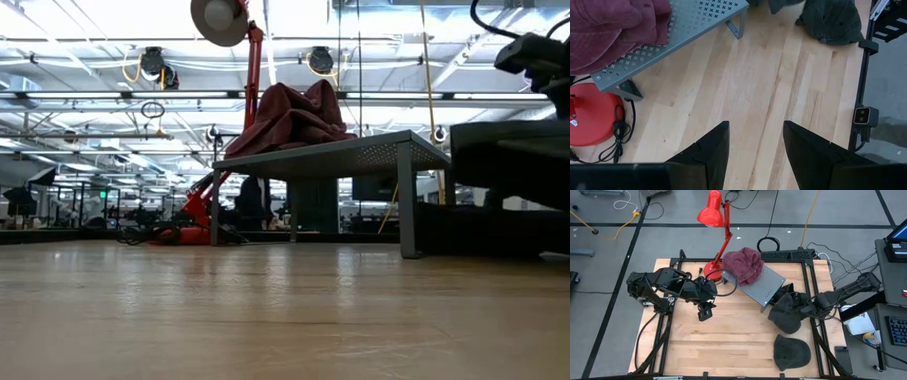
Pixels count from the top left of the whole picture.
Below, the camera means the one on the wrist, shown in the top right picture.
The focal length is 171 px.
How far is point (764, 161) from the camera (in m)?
0.427
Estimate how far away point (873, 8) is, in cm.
53.1
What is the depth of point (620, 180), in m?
0.036
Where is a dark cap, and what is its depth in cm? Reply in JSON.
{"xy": [831, 22], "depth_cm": 47.8}
